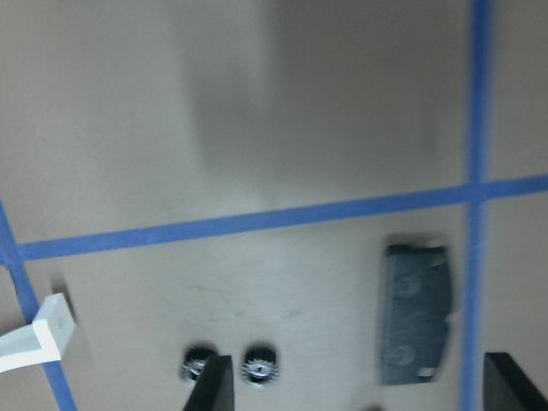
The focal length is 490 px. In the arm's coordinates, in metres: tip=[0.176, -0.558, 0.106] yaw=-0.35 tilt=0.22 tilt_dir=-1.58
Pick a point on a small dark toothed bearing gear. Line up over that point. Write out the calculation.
Small dark toothed bearing gear: pixel (260, 362)
Spot straight below the gripper: (327, 240)
Gap right in the image ≈ -0.040 m
Gap up in the image ≈ -0.071 m
Image right, in the arm's axes = (cos(yaw), sin(yaw)) = (cos(-0.35), sin(-0.35)) = (0.939, -0.343)
Image up, in the arm's axes = (-sin(yaw), cos(yaw)) = (0.343, 0.939)
Move = gap right · image right + gap up · image up = -0.040 · (0.939, -0.343) + (-0.071) · (0.343, 0.939) = (-0.062, -0.053) m
Target = tip + move = (0.176, -0.558) + (-0.062, -0.053) = (0.114, -0.611) m
Distance to move = √((-0.062)² + (-0.053)²) = 0.082 m
Lined up before the move (within 0.02 m)? 0.082 ≥ 0.02, so no
